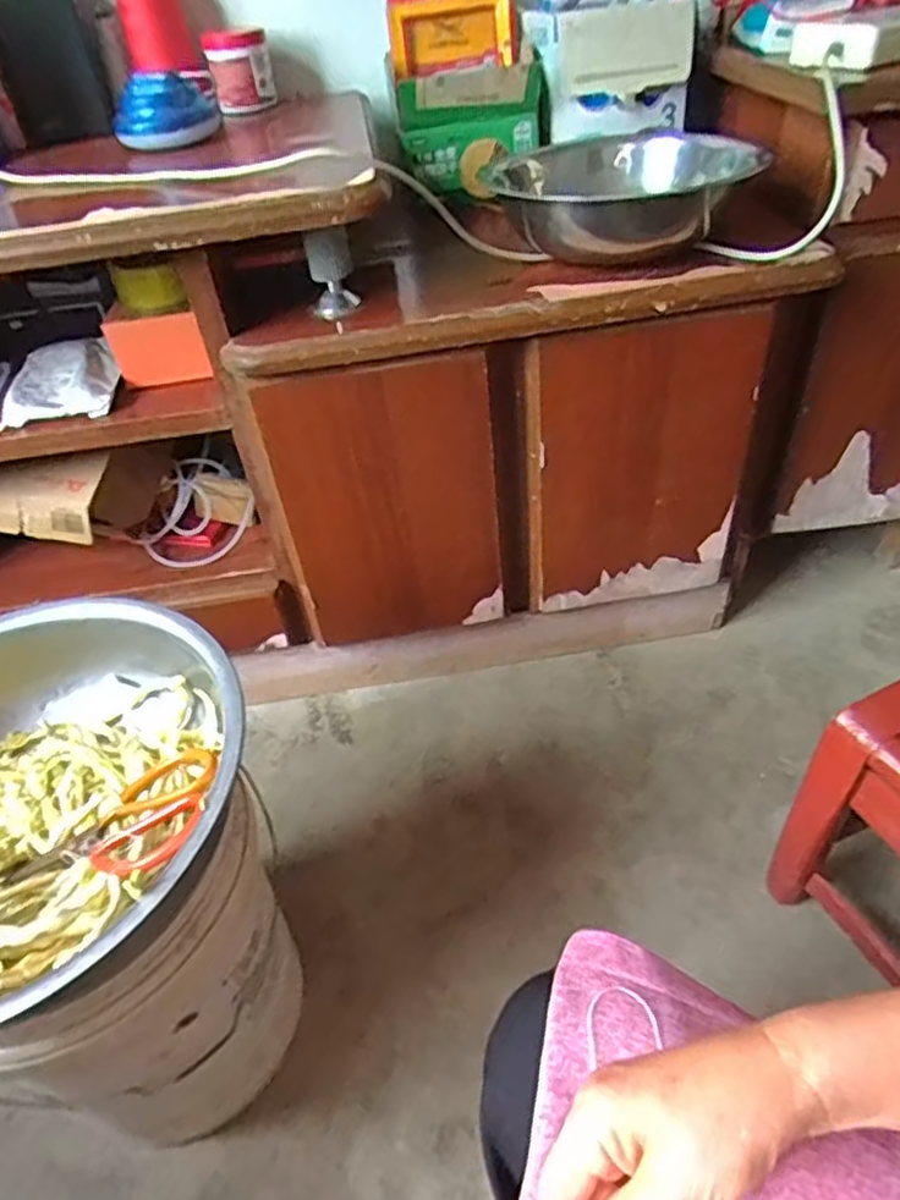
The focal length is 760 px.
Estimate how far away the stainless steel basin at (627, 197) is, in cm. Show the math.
Edges: (486, 186), (771, 155)
Real span ≈ 29.5 cm
Span in the image = √((771 - 486)² + (186 - 155)²) = 287 px
Depth = focal length · real span / span in the image = 760 · 29.5 / 287 = 78.1 cm
